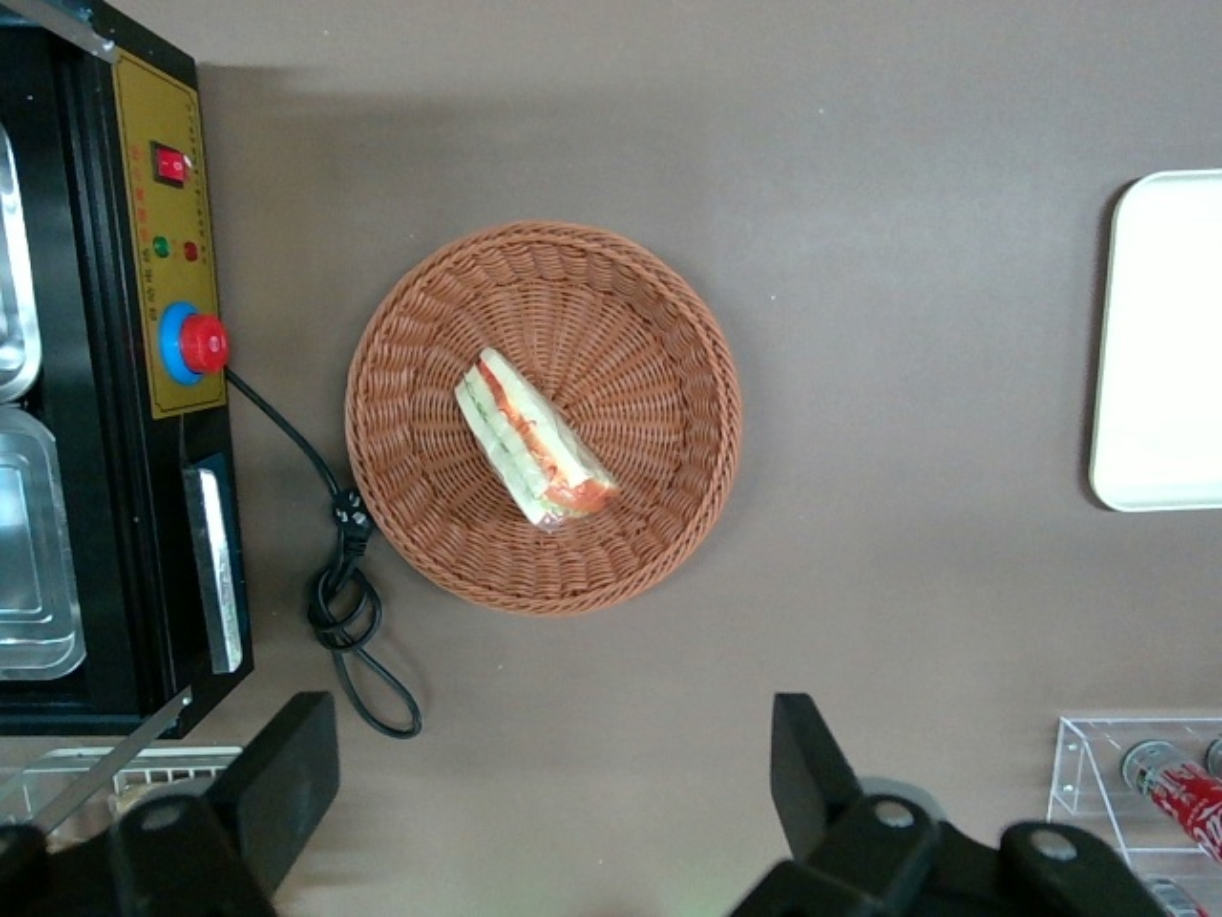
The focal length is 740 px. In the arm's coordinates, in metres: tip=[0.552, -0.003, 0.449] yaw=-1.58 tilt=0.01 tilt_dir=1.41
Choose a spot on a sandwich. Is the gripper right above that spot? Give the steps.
Sandwich: pixel (535, 442)
Where the gripper would land: (604, 445)
Offset right in the image ≈ -0.044 m
Offset up in the image ≈ 0.015 m
Image right, in the arm's axes = (cos(yaw), sin(yaw)) = (cos(-1.58), sin(-1.58)) = (-0.009, -1.000)
Image up, in the arm's axes = (-sin(yaw), cos(yaw)) = (1.000, -0.009)
Move = offset right * image right + offset up * image up = -0.044 * (-0.009, -1.000) + 0.015 * (1.000, -0.009) = (0.015, 0.044) m
New position = tip + move = (0.552, -0.003) + (0.015, 0.044) = (0.567, 0.041) m
Distance to move = sqrt(0.015^2 + 0.044^2) = 0.046 m
Lined up (within 0.02 m)? 0.046 >= 0.02, so no
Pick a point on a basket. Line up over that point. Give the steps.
Basket: pixel (650, 306)
Where the gripper would land: (604, 445)
Offset right in the image ≈ 0.037 m
Offset up in the image ≈ 0.106 m
Image right, in the arm's axes = (cos(yaw), sin(yaw)) = (cos(-1.58), sin(-1.58)) = (-0.009, -1.000)
Image up, in the arm's axes = (-sin(yaw), cos(yaw)) = (1.000, -0.009)
Move = offset right * image right + offset up * image up = 0.037 * (-0.009, -1.000) + 0.106 * (1.000, -0.009) = (0.106, -0.038) m
New position = tip + move = (0.552, -0.003) + (0.106, -0.038) = (0.658, -0.041) m
Distance to move = sqrt(0.106^2 + (-0.038)^2) = 0.113 m
Lined up already (within 0.02 m)? 0.113 >= 0.02, so no
